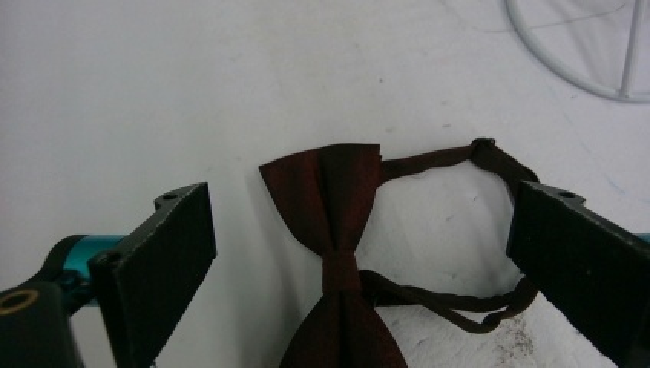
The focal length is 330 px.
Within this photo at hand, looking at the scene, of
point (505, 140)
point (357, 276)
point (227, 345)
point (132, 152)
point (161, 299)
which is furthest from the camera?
point (505, 140)

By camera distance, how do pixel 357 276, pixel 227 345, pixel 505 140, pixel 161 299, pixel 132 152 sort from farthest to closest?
pixel 505 140
pixel 132 152
pixel 227 345
pixel 357 276
pixel 161 299

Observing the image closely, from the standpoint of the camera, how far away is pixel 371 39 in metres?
0.202

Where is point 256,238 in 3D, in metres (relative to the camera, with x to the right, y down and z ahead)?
(-0.031, 0.025, 0.154)

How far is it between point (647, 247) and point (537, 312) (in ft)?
0.357

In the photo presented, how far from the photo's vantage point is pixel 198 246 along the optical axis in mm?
88

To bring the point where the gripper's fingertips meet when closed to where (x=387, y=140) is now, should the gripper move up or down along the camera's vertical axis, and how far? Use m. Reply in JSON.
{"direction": "up", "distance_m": 0.030}

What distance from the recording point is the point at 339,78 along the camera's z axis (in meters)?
0.190

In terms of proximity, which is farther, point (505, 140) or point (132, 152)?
point (505, 140)

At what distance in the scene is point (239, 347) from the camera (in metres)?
0.137

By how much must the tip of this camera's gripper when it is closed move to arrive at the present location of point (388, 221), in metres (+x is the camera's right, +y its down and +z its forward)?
(0.023, 0.012, 0.051)

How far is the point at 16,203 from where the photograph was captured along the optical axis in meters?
0.148

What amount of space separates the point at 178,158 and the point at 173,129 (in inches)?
0.65

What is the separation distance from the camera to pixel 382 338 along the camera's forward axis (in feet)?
0.325

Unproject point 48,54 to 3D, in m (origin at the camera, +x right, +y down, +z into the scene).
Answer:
(-0.147, -0.069, 0.176)

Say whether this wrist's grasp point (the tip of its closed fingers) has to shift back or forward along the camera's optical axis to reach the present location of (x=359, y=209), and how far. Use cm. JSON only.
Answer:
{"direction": "forward", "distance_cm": 2.9}

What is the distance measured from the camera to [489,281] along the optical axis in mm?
158

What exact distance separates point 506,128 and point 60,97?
0.784 ft

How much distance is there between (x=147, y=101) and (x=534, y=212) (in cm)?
17.7

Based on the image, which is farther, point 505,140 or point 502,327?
point 505,140

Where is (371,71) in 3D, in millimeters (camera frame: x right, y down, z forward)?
(27, -65, 194)

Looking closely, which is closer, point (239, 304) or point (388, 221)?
point (239, 304)

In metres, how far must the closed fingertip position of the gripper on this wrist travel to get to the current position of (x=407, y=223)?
0.062

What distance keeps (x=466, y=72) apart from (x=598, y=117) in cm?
8.4

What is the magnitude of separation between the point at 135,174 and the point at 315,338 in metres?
0.118

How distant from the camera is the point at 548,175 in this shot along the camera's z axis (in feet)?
0.594

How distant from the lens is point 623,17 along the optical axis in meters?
0.230
